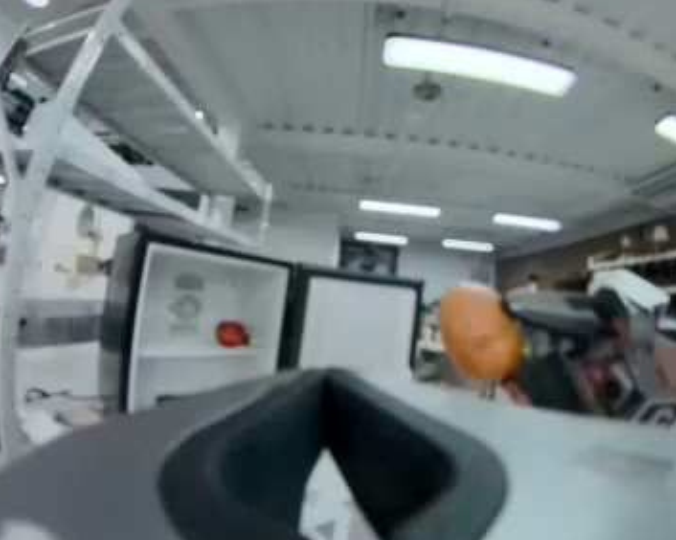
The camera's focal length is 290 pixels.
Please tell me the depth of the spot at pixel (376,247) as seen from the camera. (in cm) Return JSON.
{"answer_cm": 626}
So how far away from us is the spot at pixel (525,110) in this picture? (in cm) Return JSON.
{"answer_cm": 214}
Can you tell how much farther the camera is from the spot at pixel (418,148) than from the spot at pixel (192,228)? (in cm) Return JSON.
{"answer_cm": 146}
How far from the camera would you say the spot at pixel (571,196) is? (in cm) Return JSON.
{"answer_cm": 373}
